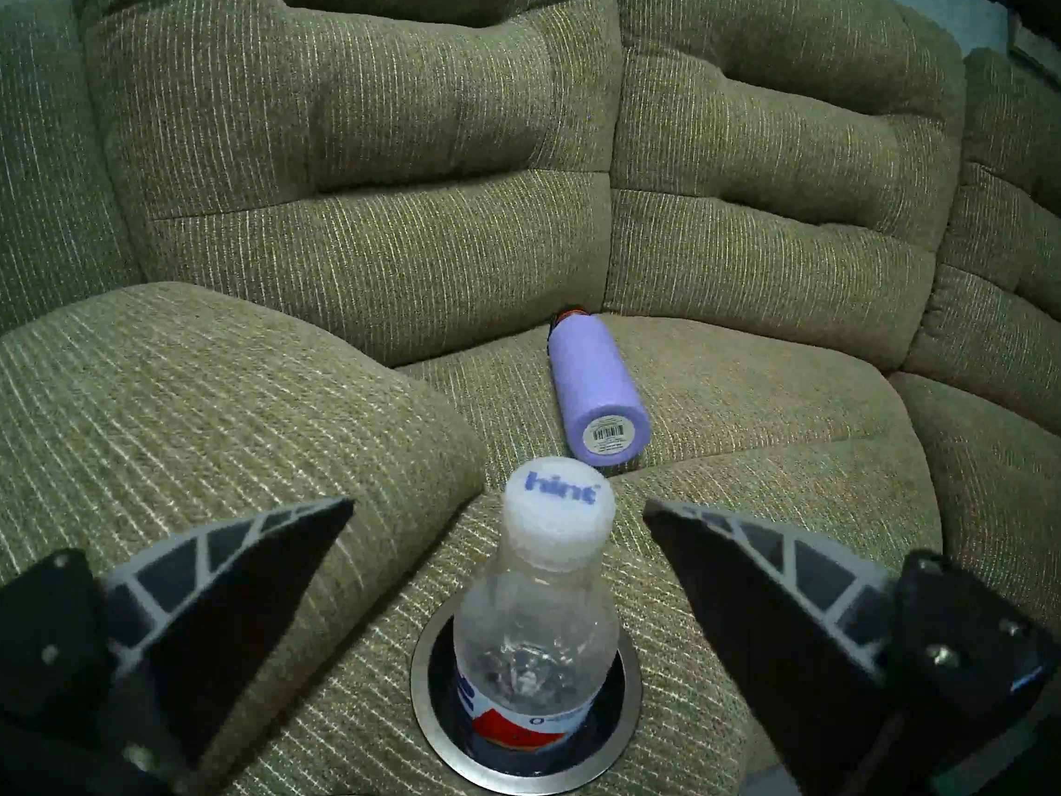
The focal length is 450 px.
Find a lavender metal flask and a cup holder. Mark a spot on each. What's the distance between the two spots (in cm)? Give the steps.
Lavender metal flask: at (598, 399), depth ≈ 37.8 cm
Cup holder: at (611, 734), depth ≈ 17.9 cm
Difference in the image plane ≈ 14.4 cm
Depth difference = 37.8 - 17.9 = 19.9 cm
Straight-line distance = √(difference in the image plane² + depth difference²) = √(14.4² + 19.9²) = 24.6 cm
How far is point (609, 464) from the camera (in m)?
0.401
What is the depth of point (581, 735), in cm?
18.1
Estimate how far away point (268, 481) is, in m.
0.182
